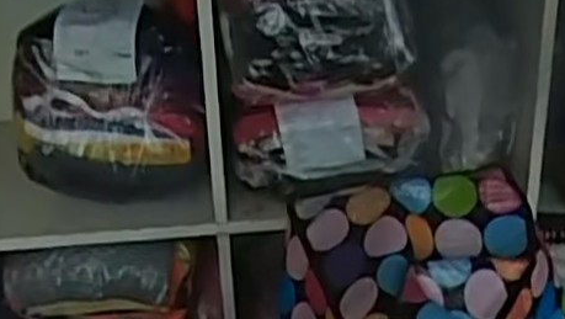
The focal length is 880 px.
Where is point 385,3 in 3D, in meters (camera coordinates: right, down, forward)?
(0.140, -0.211, 1.188)

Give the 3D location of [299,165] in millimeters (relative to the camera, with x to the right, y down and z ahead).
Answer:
(24, 8, 1215)

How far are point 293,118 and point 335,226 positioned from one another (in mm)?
224

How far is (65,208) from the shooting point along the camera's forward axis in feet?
3.891

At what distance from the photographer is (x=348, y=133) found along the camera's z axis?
3.902ft

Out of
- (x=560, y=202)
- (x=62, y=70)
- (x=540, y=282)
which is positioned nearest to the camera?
(x=540, y=282)

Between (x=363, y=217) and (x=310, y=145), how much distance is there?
0.216m

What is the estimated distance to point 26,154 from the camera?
1.171 metres

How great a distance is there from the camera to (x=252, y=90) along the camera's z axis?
120.3 cm

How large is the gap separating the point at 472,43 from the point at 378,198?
0.962 feet

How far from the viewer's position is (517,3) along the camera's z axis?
1.171 m

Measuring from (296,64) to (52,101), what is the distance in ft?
1.057

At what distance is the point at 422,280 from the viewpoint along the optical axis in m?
0.916

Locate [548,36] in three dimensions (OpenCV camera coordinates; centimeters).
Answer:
(36.3, -16.8, 119.3)

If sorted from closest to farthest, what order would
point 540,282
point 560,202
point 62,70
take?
point 540,282 < point 62,70 < point 560,202

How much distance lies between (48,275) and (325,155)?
41.1 centimetres

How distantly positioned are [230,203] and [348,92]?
0.224m

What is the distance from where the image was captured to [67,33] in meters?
1.141

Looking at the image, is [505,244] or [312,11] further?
[312,11]

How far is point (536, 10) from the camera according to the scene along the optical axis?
117.1 centimetres

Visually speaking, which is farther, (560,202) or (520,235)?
(560,202)

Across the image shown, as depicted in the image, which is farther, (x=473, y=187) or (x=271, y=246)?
(x=271, y=246)

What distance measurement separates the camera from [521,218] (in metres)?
1.029
